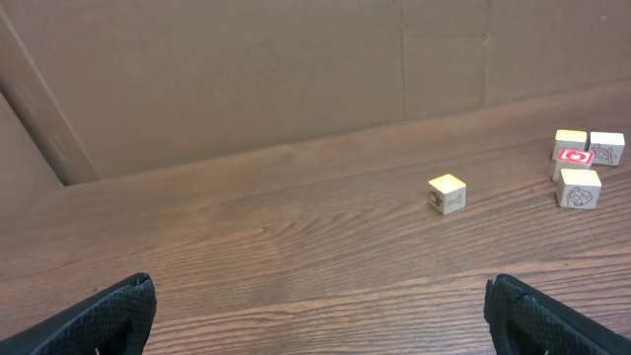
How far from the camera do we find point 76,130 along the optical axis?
0.634 meters

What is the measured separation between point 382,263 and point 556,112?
1.426 ft

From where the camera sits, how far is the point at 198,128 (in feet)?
2.059

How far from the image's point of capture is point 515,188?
0.378 m

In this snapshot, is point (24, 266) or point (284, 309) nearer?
point (284, 309)

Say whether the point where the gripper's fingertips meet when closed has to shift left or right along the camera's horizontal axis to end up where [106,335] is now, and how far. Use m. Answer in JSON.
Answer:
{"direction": "left", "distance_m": 0.041}

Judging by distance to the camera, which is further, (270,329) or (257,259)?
(257,259)

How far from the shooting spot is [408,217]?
1.216 feet

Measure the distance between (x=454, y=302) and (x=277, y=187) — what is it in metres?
0.294

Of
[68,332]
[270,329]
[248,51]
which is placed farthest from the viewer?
[248,51]

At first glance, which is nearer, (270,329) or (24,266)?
(270,329)

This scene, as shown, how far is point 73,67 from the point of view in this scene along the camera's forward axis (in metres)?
0.573

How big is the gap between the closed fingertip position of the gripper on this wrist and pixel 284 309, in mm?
218

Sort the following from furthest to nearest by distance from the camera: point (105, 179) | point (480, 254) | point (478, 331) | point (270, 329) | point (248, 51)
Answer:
1. point (105, 179)
2. point (248, 51)
3. point (480, 254)
4. point (270, 329)
5. point (478, 331)

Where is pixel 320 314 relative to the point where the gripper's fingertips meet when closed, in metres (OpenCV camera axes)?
(0.004, 0.086, 0.187)

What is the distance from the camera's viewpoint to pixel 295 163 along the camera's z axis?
1.798ft

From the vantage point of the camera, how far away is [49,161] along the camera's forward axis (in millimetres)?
670

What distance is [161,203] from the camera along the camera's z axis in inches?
20.16

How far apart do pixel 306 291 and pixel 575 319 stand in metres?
0.263

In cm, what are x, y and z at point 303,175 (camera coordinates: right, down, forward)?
(-2.3, -0.5, 50.5)

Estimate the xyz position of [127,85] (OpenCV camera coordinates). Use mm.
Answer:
(-351, -172, 587)

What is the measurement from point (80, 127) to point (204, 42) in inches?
12.53

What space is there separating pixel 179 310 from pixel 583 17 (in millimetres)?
748

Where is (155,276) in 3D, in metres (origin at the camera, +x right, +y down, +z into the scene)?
(-0.186, 0.112, 0.364)

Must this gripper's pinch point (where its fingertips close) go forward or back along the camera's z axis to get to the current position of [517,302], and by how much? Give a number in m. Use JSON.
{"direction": "back", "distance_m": 0.020}

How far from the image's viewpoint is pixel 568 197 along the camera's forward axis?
0.331 metres

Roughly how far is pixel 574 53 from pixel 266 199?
0.598m
